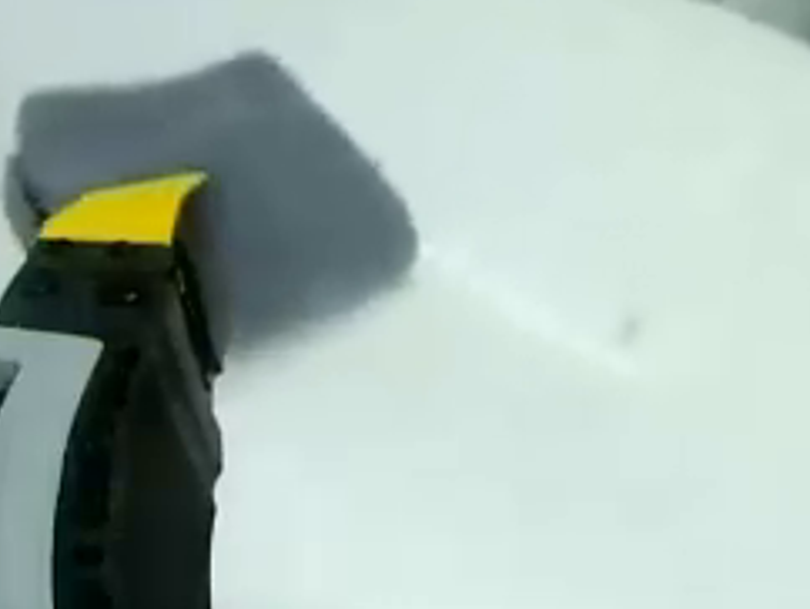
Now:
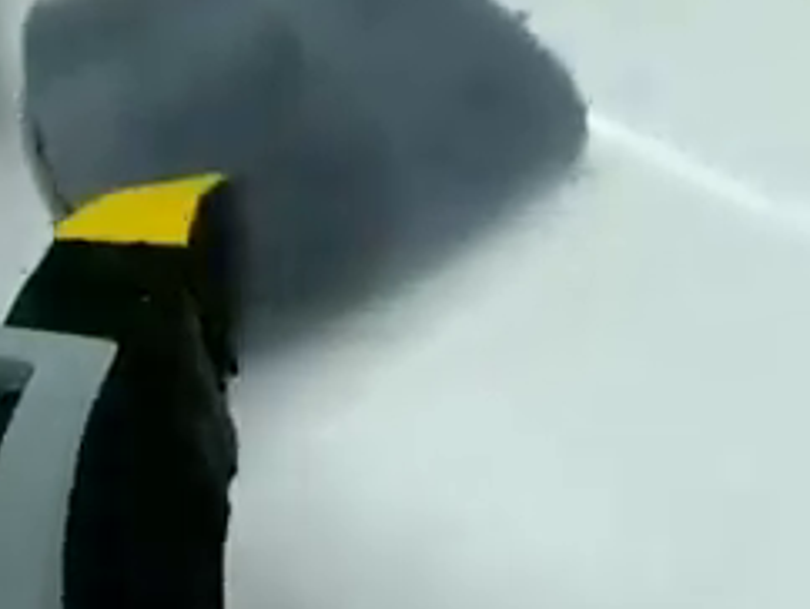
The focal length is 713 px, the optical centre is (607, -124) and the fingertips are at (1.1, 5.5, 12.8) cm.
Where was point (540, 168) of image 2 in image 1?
[380, 276]
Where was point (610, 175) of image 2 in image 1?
[433, 284]
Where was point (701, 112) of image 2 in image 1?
[503, 250]
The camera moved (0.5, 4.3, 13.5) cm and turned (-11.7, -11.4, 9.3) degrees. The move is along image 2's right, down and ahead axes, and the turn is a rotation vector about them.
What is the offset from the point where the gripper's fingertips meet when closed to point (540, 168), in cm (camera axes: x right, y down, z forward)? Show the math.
Match in image 1: (380, 276)
Lens distortion: too large to triangulate
Estimated depth ≈ 25.8 cm
Right of the camera ≈ -2.6 cm
Down from the camera ≈ 11.3 cm
From the fingertips = (right, down, depth) - fingertips = (-2.6, 11.3, 25.8) - (1.1, 5.5, 12.8) = (-3.7, 5.8, 13.0) cm
If I closed now, would that point be between the fingertips? no
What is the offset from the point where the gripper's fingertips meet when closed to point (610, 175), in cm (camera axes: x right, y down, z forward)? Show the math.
Match in image 1: (433, 284)
Lens distortion: too large to triangulate
Estimated depth ≈ 27.8 cm
Right of the camera ≈ 0.1 cm
Down from the camera ≈ 12.4 cm
From the fingertips = (right, down, depth) - fingertips = (0.1, 12.4, 27.8) - (1.1, 5.5, 12.8) = (-1.0, 6.9, 15.0) cm
If I closed now, would that point be between the fingertips? no
